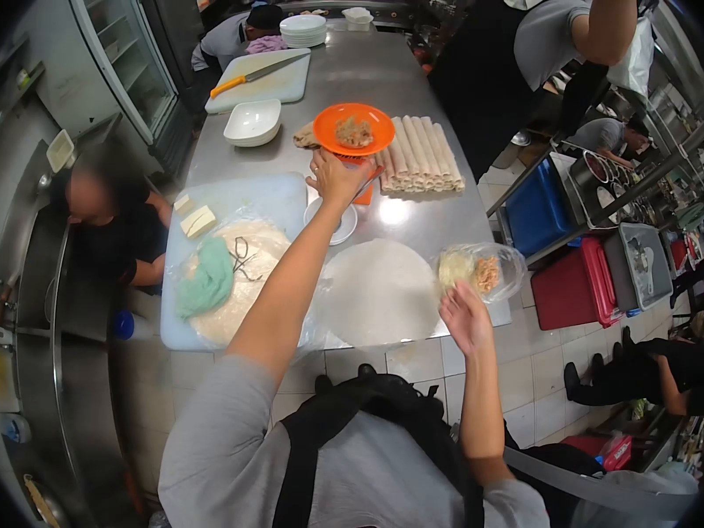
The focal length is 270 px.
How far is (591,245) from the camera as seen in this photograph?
36.43 inches

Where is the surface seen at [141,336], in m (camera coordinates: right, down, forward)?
(-1.182, 0.403, 1.130)

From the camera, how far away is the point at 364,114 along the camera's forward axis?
18.51 inches

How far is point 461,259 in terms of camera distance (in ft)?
1.676

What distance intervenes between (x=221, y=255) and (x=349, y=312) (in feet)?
0.928

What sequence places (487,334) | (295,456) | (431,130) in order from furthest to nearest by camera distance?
1. (431,130)
2. (487,334)
3. (295,456)

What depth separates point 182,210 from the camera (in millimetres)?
540

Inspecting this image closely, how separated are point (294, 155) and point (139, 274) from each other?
0.766 meters

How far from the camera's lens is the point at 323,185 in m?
0.469

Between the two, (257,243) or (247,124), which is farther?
(247,124)

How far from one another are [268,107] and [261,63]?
35.1cm

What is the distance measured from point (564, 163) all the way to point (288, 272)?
124.8 centimetres

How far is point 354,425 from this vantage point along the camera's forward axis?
0.284 m

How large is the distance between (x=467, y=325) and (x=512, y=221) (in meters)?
1.303

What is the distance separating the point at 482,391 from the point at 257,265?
46.1 cm

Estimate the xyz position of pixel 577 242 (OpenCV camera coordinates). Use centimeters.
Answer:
(111.4, -10.6, 98.0)

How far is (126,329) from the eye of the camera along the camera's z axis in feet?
3.490

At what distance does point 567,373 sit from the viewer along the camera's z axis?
1.277 m

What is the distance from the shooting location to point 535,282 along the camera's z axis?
4.843 ft

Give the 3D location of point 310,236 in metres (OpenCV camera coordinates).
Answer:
(-0.061, -0.041, 0.397)

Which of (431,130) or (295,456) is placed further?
(431,130)

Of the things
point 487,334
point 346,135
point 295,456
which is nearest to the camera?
point 295,456
